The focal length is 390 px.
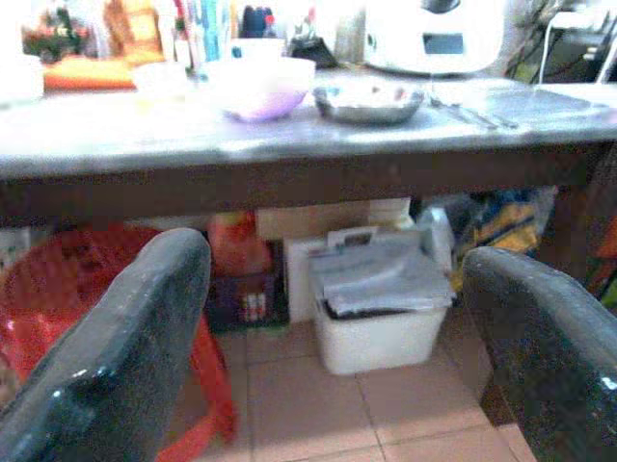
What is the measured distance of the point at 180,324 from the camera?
0.08 metres

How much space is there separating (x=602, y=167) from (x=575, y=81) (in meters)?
0.50

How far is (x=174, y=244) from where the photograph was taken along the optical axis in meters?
0.09

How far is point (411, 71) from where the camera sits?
2.771ft

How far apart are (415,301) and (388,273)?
0.300 ft

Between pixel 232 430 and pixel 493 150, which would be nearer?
pixel 493 150

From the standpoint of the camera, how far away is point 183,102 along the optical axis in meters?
0.61

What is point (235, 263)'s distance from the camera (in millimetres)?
1089

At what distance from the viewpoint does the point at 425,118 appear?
53.9cm

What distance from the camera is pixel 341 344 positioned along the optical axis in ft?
3.18

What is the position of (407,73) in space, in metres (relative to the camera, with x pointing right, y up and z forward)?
(0.211, 0.348, 0.866)

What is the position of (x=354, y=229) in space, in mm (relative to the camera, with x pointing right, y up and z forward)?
(110, 4, 1015)

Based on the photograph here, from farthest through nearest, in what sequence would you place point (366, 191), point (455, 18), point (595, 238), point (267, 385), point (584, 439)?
point (267, 385) → point (455, 18) → point (595, 238) → point (366, 191) → point (584, 439)

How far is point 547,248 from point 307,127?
50.9 centimetres

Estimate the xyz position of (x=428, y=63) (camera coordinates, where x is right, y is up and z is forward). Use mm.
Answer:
(246, 354, 825)

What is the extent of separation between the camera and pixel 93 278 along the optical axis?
619 mm

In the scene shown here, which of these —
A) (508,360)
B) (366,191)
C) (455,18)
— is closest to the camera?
(508,360)

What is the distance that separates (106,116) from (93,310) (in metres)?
0.56

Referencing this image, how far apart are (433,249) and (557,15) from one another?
2.032 ft

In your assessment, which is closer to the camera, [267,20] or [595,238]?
[595,238]

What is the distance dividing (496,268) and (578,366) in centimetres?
3.1

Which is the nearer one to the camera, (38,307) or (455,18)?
(38,307)

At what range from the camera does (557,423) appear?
66mm
